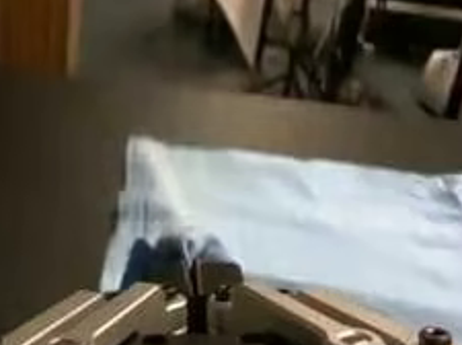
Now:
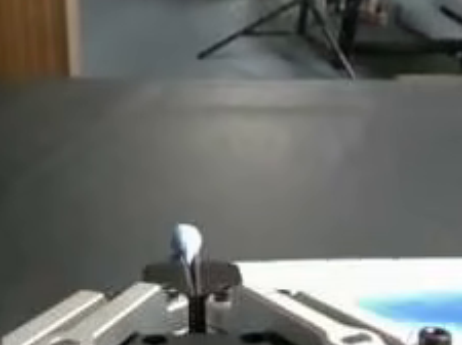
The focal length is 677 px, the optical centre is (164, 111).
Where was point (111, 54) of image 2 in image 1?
hidden
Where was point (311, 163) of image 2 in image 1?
[242, 145]
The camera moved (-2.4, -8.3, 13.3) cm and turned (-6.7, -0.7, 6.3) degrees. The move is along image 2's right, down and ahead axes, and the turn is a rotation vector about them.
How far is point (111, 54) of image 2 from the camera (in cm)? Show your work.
Match in image 1: hidden, so can't triangulate
Depth by eye ≈ 246.3 cm
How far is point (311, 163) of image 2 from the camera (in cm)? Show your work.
Match in image 1: (242, 145)
Lens distortion: small
With the camera's turn undone = (242, 145) rotated by (6.7, 0.7, -6.3) degrees = (249, 57)
Parallax in y = 57 − 163 = -106 px
Pixels from centre = 57 − 111 = -54 px
Depth = (focal length × move down − pixels from centre × move ahead) ÷ parallax = (677 × (-8.3) − (-54) × 13.3) ÷ (-106) = (-5619.1 − (-718.2)) ÷ (-106) = -4900.9 ÷ (-106) = 46.2 cm
